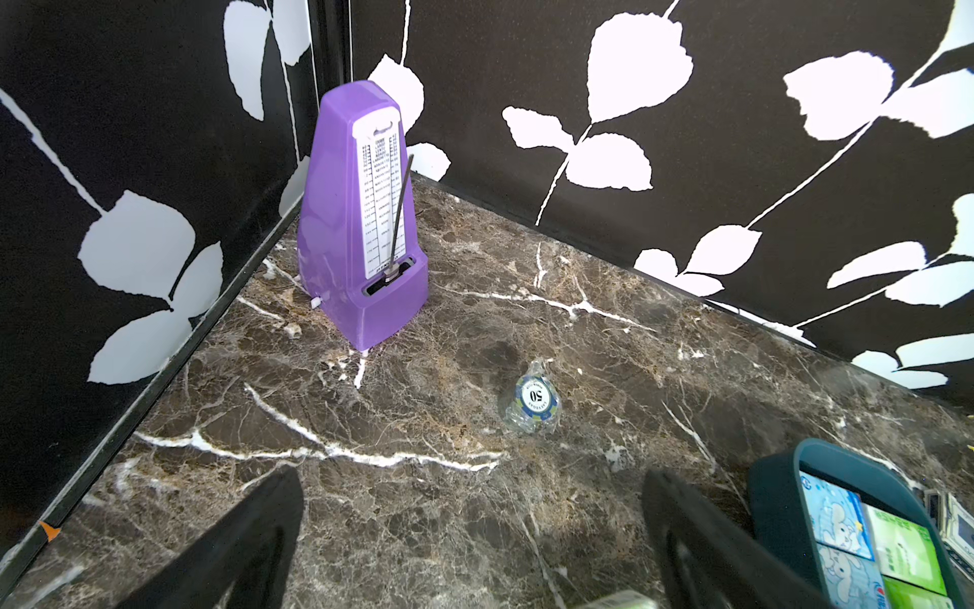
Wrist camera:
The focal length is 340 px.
[request] Suppose someone exchanges the positions of the purple metronome and the light blue pocket tissue pack @ (x=854, y=580); where would the purple metronome sit relative to the light blue pocket tissue pack @ (x=854, y=580) in the photo, left or right?
[reply] right
[request] From the camera's view, the space between the purple metronome and the light blue pocket tissue pack @ (x=854, y=580) lies on which side of the light blue pocket tissue pack @ (x=854, y=580), right or left?
[reply] left
[request] After turning the picture upside down, would the light-blue rabbit-print tissue pack @ (x=833, y=504) end up nearer the bottom edge than the purple metronome?
[reply] no
